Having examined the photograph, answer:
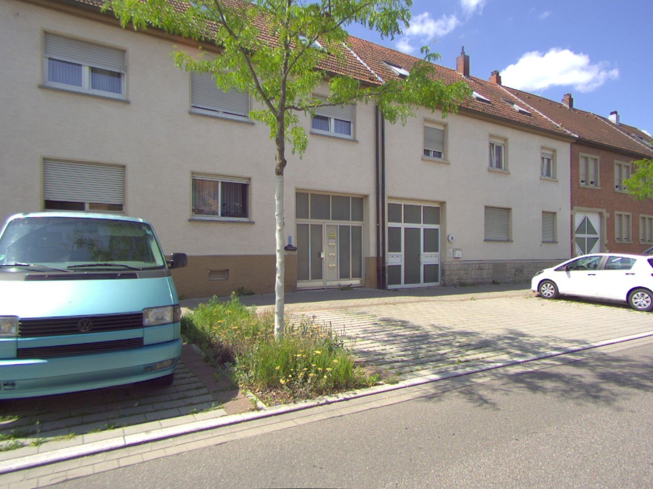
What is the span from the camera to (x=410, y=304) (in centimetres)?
1062

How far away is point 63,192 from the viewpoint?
367 inches

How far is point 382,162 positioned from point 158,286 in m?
11.9

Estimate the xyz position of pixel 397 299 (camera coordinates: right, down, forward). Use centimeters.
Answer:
(195, 148, 1132)

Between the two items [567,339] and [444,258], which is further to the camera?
[444,258]

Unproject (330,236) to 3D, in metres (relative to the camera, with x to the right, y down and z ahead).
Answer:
(0.13, -0.26, 13.76)

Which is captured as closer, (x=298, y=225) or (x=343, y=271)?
(x=298, y=225)

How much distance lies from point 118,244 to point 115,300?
1.77m

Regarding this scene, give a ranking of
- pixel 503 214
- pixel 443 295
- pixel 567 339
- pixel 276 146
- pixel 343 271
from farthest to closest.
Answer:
1. pixel 503 214
2. pixel 343 271
3. pixel 443 295
4. pixel 567 339
5. pixel 276 146

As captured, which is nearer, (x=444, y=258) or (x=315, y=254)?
(x=315, y=254)

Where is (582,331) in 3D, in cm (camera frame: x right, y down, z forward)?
(489, 161, 797)

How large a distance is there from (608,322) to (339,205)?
8.17m

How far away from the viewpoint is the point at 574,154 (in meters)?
22.7

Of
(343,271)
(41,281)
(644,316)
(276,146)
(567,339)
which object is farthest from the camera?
(343,271)

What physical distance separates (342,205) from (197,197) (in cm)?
499

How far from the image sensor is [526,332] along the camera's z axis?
25.0 feet

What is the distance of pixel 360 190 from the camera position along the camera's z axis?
14.2 meters

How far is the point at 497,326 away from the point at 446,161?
9.89m

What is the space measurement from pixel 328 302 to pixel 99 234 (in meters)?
6.77

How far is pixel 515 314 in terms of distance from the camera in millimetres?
9396

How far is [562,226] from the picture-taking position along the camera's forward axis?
2179 centimetres

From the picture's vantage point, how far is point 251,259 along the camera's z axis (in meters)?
11.8

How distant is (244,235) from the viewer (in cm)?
1178
